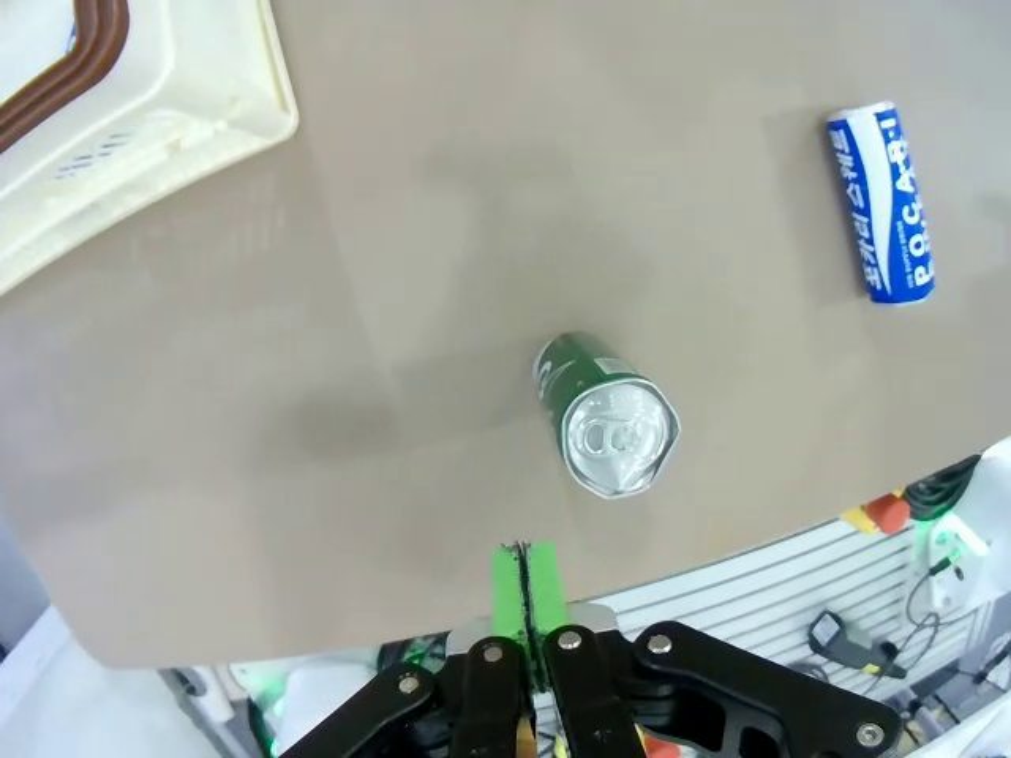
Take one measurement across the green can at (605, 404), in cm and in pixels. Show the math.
Actual size ≈ 4.8 cm
Endpoints: (562, 461), (633, 369)
Size in pixels = √((633 - 562)² + (461 - 369)²) = 116 px
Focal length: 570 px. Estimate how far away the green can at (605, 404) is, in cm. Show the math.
Depth = focal length × actual size / size in pixels = 570 × 4.8 / 116 = 23.6 cm
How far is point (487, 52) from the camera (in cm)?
29.7
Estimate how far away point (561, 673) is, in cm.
9.3
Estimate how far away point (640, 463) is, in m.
0.236
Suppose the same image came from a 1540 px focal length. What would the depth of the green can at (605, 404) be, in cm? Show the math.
Depth = focal length × actual size / size in pixels = 1540 × 4.8 / 116 = 63.7 cm
